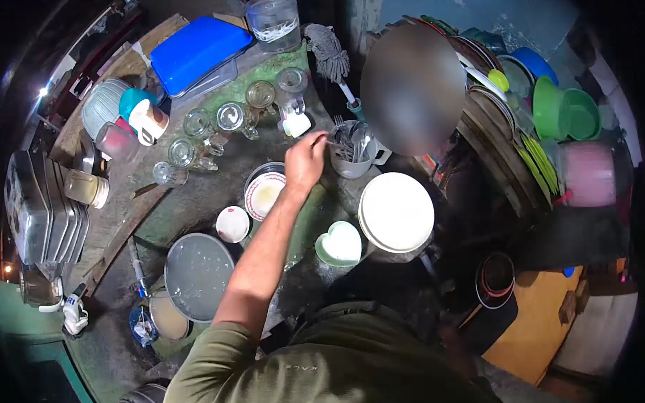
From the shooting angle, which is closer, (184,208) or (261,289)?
(261,289)

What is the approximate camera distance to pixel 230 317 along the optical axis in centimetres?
26.9

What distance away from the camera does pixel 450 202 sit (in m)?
1.224

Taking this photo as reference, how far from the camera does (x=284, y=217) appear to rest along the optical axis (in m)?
0.400

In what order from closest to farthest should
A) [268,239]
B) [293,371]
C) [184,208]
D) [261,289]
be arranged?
1. [293,371]
2. [261,289]
3. [268,239]
4. [184,208]

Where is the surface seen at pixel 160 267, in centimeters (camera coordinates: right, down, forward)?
(-79.5, 31.3, 81.3)

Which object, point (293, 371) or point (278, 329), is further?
point (278, 329)

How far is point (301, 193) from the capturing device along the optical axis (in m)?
0.418

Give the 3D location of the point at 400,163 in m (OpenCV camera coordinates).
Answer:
(0.527, -0.263, 1.392)

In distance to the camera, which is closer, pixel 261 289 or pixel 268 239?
pixel 261 289

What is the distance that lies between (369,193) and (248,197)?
491 mm

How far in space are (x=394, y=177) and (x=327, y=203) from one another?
41.2cm

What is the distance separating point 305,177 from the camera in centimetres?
41.9

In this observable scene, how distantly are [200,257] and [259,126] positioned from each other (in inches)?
22.57

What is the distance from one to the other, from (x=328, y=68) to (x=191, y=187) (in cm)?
60.3

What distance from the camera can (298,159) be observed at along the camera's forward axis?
41.7cm

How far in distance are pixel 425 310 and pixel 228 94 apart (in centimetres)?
176.2

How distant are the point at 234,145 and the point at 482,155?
34.78 inches

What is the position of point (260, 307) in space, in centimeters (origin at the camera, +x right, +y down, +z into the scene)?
(-10.5, 18.0, 32.8)

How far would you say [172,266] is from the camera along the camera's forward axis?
755 millimetres

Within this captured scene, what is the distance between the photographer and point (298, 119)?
629 millimetres

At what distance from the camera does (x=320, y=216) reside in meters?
0.950

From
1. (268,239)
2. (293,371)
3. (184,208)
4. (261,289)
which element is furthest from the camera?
(184,208)
